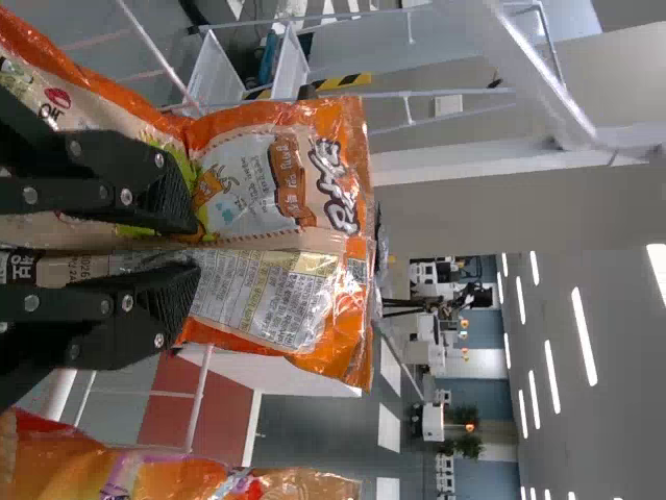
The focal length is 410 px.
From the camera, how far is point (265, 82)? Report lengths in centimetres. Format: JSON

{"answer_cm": 228}

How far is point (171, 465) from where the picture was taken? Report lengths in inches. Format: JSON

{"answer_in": 7}

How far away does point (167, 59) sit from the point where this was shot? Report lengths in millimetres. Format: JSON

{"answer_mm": 1795}

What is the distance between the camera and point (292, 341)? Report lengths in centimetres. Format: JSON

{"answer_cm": 15}

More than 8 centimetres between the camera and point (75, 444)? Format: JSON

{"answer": true}

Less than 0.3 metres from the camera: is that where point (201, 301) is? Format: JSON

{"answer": true}

